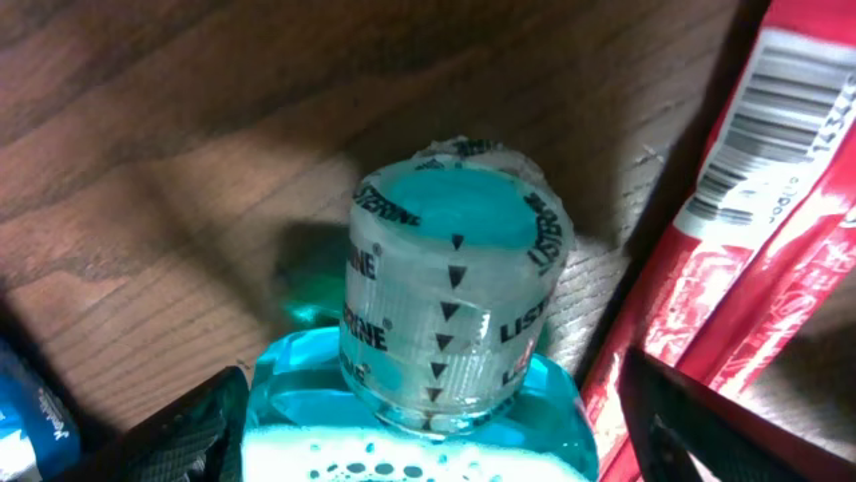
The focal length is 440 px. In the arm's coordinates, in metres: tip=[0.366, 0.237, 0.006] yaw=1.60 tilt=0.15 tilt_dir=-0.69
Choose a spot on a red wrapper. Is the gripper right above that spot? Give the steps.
Red wrapper: at (777, 168)
Going straight down, the gripper lands at: (429, 349)
Gap right in the image ~ 0.056 m
Gap up in the image ~ 0.053 m
Image right, in the arm's axes = (cos(yaw), sin(yaw)) = (cos(1.60), sin(1.60)) = (-0.029, 1.000)
Image up, in the arm's axes = (-sin(yaw), cos(yaw)) = (-1.000, -0.029)
Move = gap right * image right + gap up * image up = 0.056 * (-0.029, 1.000) + 0.053 * (-1.000, -0.029) = (-0.055, 0.054) m
Goal = tip + move = (0.366, 0.237) + (-0.055, 0.054) = (0.311, 0.291) m
Length of the move = sqrt((-0.055)**2 + 0.054**2) = 0.077 m
Lined up (within 0.02 m)? 0.077 >= 0.02, so no
